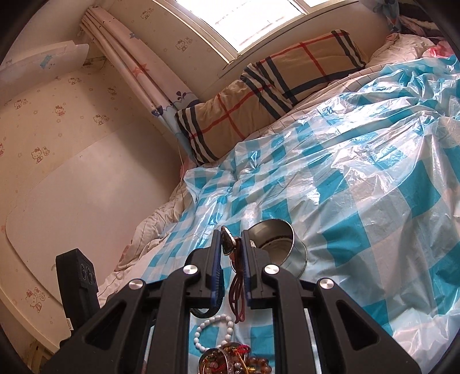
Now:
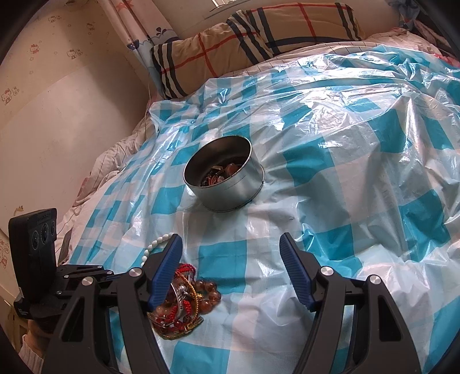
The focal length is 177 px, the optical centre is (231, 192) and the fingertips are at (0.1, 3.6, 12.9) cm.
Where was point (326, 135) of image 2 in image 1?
[361, 211]
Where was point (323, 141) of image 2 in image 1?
[359, 220]
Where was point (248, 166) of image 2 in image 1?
[292, 252]
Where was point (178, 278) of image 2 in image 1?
[234, 356]
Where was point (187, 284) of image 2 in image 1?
[241, 361]
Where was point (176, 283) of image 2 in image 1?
[231, 360]
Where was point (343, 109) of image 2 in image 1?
[373, 168]
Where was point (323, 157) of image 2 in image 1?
[360, 237]
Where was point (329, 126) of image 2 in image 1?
[363, 195]
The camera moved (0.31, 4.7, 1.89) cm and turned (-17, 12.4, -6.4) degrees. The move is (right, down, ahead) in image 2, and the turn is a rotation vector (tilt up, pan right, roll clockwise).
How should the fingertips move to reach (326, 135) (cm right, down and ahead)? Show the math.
Match in image 1: (361, 211)
Lens distortion: too large to triangulate
Depth ≈ 17.0 cm
Right of the camera ≈ 10.7 cm
Down from the camera ≈ -6.4 cm
From the fingertips = (right, down, depth) − fingertips = (10.7, -6.4, 17.0) − (0.1, 3.6, 12.9) = (10.6, -10.0, 4.1) cm
Between the fingers? no
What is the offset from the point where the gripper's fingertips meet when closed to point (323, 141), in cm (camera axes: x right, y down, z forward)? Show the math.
Match in image 1: (359, 220)
Lens distortion: too large to triangulate
Depth ≈ 16.6 cm
Right of the camera ≈ 9.8 cm
Down from the camera ≈ -5.5 cm
From the fingertips = (right, down, depth) − fingertips = (9.8, -5.5, 16.6) − (0.1, 3.6, 12.9) = (9.7, -9.1, 3.7) cm
Between the fingers? no
